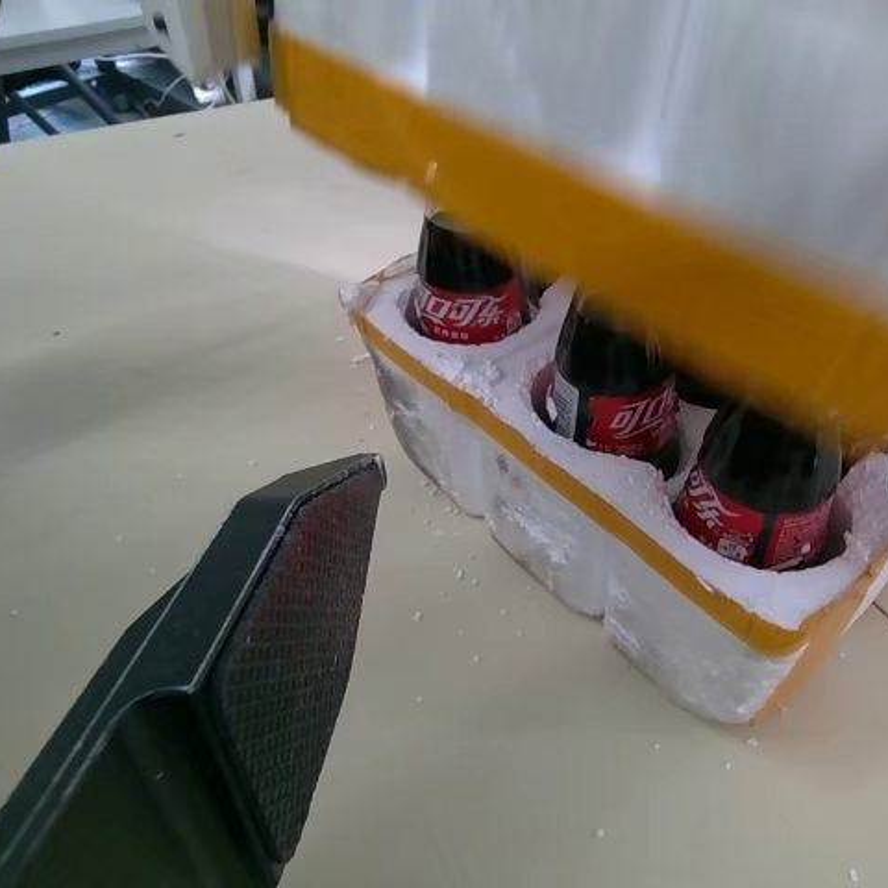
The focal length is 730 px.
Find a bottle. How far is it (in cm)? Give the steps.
Position in the image: (753, 500)
Edges: (697, 466), (828, 517)
Size in pixels = sqrt((828 - 697)^2 + (517 - 466)^2) = 141 px
Actual size: about 4.5 cm
Depth = focal length * actual size / size in pixels = 730 * 4.5 / 141 = 23.3 cm
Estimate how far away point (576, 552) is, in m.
0.296
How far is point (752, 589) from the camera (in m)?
0.228
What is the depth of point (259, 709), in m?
0.064
